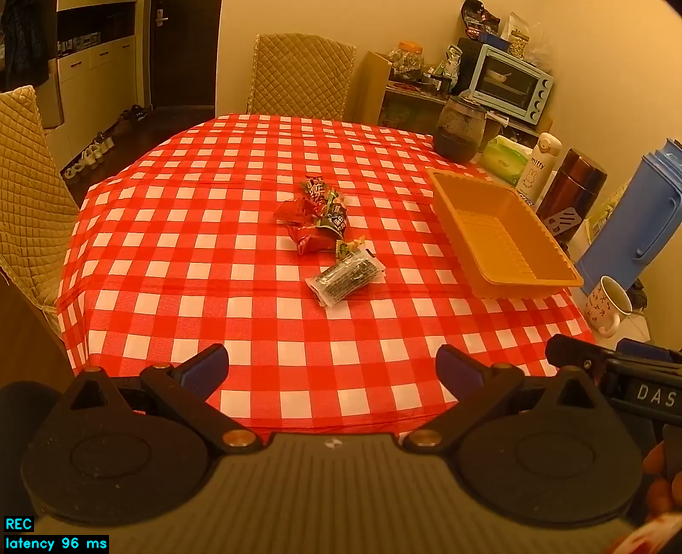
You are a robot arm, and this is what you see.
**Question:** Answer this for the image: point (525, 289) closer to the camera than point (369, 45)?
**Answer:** Yes.

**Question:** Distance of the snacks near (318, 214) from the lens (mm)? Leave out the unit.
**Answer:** 461

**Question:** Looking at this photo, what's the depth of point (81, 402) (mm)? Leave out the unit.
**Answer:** 65

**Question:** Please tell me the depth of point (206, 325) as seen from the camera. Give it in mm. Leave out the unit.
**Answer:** 318

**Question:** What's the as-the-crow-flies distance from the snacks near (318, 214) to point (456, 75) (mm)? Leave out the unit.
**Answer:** 1301

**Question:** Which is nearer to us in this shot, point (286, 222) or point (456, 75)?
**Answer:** point (286, 222)

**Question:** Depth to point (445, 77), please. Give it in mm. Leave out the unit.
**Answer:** 1231

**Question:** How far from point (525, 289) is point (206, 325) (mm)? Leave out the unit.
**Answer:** 415

